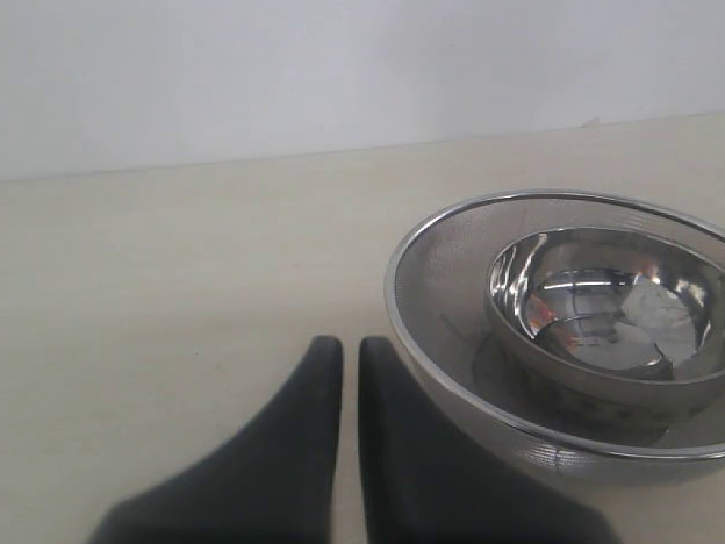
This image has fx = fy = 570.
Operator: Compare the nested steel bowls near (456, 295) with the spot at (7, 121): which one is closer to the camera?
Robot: The nested steel bowls near (456, 295)
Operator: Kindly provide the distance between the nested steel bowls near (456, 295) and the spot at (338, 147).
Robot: ~13.3 inches
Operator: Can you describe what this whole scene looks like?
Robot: A shiny metal bowl sits inside a wider fine-mesh metal basket on the right side of a pale, mostly bare surface. A plain whitish wall runs along the back. Two dark gripper fingers reach in from the bottom of the view.
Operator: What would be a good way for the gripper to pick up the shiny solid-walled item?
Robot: Pinch its rim with one finger inside and one outside, then lift straight up.
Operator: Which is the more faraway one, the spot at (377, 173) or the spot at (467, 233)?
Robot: The spot at (377, 173)
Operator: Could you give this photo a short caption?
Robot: Steel bowl resting in a mesh basket
